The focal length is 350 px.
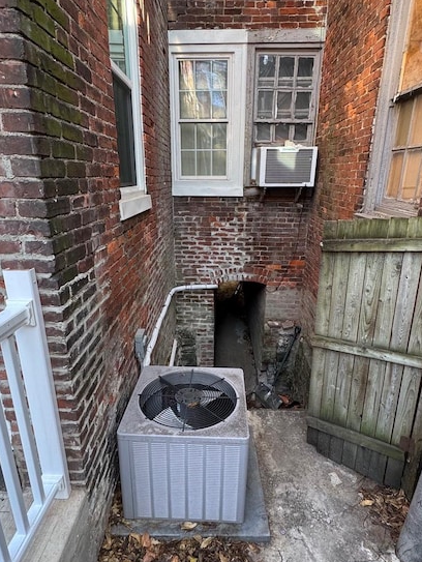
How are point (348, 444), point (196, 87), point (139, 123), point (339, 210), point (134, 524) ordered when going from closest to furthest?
point (134, 524)
point (348, 444)
point (139, 123)
point (339, 210)
point (196, 87)

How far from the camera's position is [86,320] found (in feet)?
5.49

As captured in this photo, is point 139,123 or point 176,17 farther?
point 176,17

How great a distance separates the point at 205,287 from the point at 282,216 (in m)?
1.47

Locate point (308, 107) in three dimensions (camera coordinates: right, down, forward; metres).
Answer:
(1.25, -2.21, 4.58)

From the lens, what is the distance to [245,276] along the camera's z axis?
5047mm

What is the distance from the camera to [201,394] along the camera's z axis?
221 centimetres

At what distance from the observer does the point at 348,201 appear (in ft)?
11.7

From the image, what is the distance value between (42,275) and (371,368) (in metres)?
2.12

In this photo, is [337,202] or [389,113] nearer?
[389,113]

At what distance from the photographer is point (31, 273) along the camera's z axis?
1.34 metres

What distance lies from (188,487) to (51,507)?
726 millimetres

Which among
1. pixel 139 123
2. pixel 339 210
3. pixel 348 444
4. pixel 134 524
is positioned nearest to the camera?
pixel 134 524

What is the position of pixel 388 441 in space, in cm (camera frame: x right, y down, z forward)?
(122, 111, 235)

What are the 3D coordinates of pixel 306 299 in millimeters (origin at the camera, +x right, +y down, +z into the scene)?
(1316, 271, 4801)

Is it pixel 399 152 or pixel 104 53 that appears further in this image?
pixel 399 152

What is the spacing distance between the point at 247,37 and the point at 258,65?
0.31 metres

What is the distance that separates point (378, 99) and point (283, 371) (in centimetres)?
384

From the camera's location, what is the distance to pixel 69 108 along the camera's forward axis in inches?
59.9

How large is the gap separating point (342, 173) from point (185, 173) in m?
2.09

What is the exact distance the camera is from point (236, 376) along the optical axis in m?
2.37

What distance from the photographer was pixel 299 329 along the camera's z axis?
16.9ft

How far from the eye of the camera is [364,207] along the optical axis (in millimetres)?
3244
